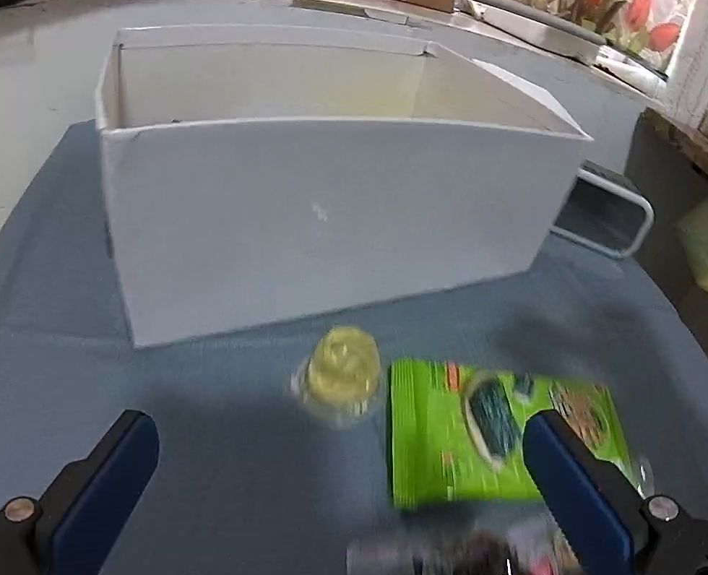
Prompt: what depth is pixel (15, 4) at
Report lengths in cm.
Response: 31.8 centimetres

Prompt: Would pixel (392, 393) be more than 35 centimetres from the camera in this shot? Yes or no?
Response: no

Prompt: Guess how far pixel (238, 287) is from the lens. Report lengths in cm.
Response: 21.0 centimetres

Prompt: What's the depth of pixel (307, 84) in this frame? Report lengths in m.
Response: 0.355 metres

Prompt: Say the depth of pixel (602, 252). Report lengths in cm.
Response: 38.3 centimetres

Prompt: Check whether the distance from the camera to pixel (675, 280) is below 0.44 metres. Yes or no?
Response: no

